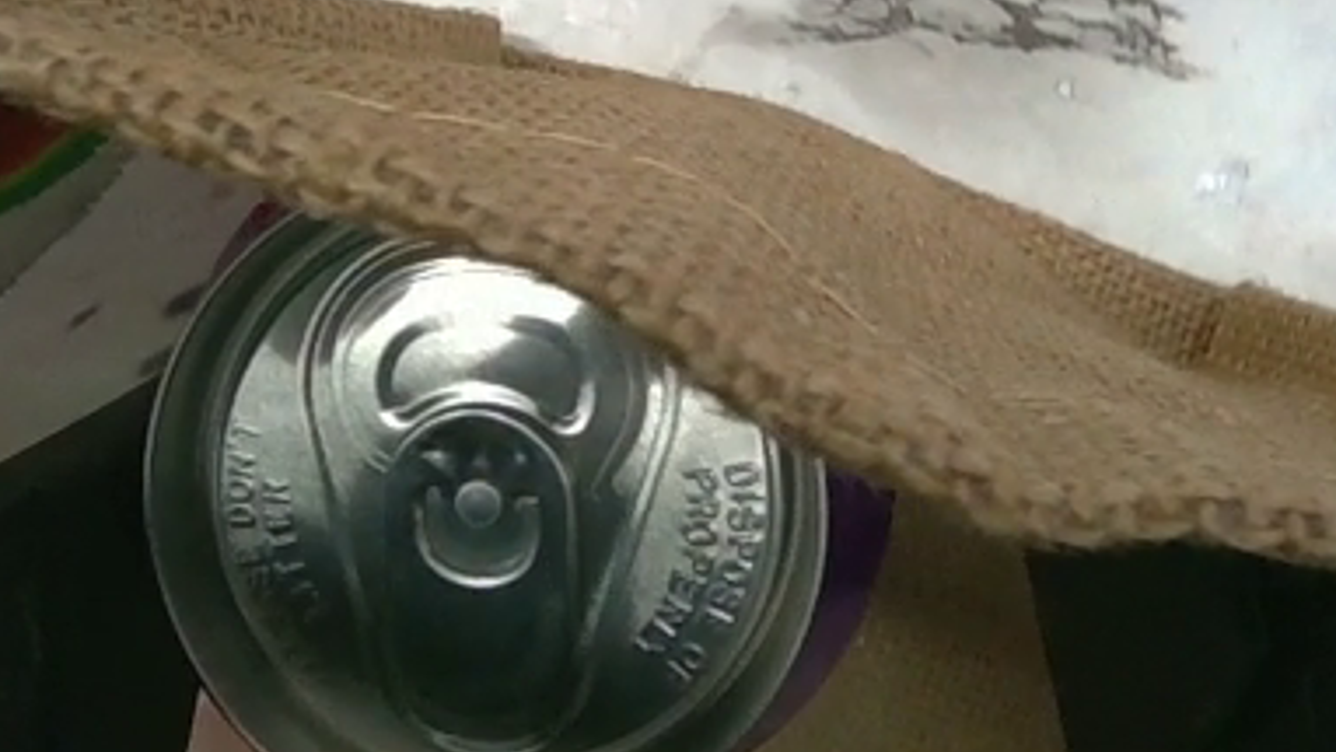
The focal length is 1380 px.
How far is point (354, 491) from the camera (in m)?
0.108
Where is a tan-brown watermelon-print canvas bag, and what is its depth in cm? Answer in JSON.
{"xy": [78, 96], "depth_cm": 7.2}
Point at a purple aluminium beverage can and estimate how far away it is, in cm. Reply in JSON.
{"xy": [498, 585], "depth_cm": 10.6}
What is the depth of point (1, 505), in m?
0.099
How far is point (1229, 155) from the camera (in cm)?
21.3
